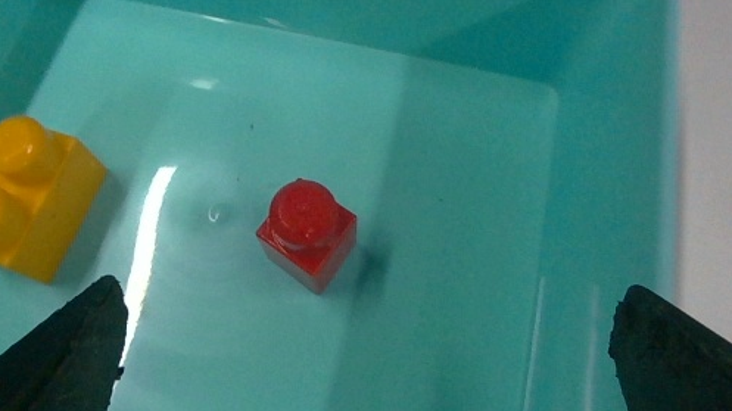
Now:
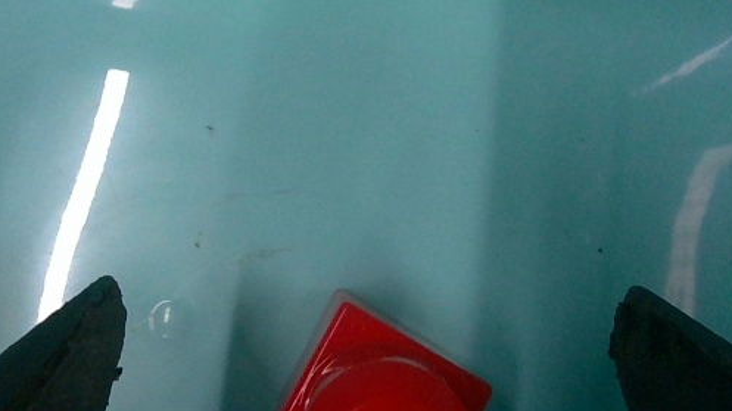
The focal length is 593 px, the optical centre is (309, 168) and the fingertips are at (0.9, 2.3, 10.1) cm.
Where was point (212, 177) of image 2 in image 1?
[249, 149]
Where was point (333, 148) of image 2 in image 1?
[311, 142]
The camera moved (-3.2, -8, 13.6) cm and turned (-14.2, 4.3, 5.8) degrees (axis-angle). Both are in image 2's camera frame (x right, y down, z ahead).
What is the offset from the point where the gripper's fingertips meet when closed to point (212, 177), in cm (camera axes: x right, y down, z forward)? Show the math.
Match in image 1: (249, 149)
Lens distortion: small
Without the rotation = (249, 149) rotated by (14.2, -4.3, -5.8) degrees = (191, 6)
Shift in y = 6 − 177 = -171 px
Pixels from centre = 6 − 168 = -162 px
Depth = (focal length × move down − pixels from centre × move ahead) / shift = (593 × (-8) − (-162) × 13.6) / (-171) = (-4744 − (-2203.2)) / (-171) = -2540.8 / (-171) = 14.9 cm
Right of the camera = (x − centre x) × depth / focal length = (212 − 309) × 14.9 / 593 = -2.4 cm
Down from the camera = (y − centre y) × depth / focal length = (177 − 168) × 14.9 / 593 = 0.2 cm
From the fingertips = (right, down, depth) − fingertips = (-2.4, 0.2, 14.9) − (0.9, 2.3, 10.1) = (-3.3, -2.1, 4.8) cm
Would the fingertips close on that exact spot? no
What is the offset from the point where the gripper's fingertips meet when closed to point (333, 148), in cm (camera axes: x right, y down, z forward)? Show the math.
Match in image 1: (311, 142)
Lens distortion: small
Without the rotation = (311, 142) rotated by (14.2, -4.3, -5.8) degrees = (255, -8)
Shift in y = -8 − 148 = -156 px
Pixels from centre = -8 − 168 = -176 px
Depth = (focal length × move down − pixels from centre × move ahead) / shift = (593 × (-8) − (-176) × 13.6) / (-156) = (-4744 − (-2393.6)) / (-156) = -2350.4 / (-156) = 15.1 cm
Right of the camera = (x − centre x) × depth / focal length = (333 − 309) × 15.1 / 593 = 0.6 cm
Down from the camera = (y − centre y) × depth / focal length = (148 − 168) × 15.1 / 593 = -0.5 cm
From the fingertips = (right, down, depth) − fingertips = (0.6, -0.5, 15.1) − (0.9, 2.3, 10.1) = (-0.3, -2.8, 5.0) cm
Would the fingertips close on that exact spot? no
